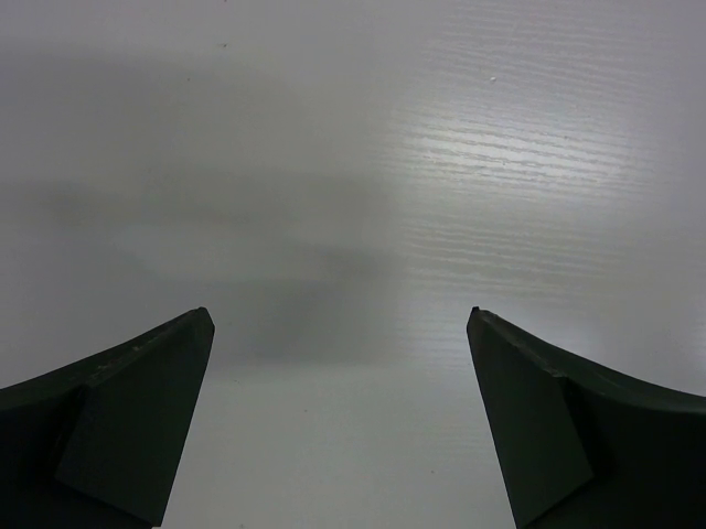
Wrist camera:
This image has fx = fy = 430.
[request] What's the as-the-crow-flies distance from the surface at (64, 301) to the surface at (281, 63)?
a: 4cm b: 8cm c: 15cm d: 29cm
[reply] c
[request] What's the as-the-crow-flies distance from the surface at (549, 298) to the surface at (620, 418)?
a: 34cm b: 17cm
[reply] b
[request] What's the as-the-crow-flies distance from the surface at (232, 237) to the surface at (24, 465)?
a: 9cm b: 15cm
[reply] b
